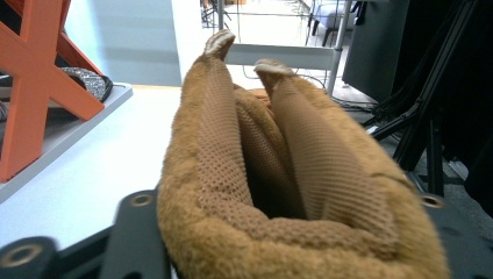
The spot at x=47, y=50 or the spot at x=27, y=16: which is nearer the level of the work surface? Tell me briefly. It's the spot at x=47, y=50.
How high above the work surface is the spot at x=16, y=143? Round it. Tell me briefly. Its height is 4 cm.
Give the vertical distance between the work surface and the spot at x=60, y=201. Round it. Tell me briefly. It's 0 cm up.
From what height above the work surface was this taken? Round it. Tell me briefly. It's 18 cm up.
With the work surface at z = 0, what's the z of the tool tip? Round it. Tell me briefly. The drop is 11 cm.
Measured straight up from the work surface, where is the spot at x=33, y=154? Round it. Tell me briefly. Its height is 2 cm.
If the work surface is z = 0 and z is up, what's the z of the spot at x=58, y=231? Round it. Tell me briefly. It's 0 cm up.
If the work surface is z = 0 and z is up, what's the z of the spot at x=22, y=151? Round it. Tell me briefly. Its height is 3 cm.
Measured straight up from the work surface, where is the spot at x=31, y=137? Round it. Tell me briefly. It's 3 cm up.
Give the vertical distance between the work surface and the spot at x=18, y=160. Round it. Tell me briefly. Its height is 2 cm.
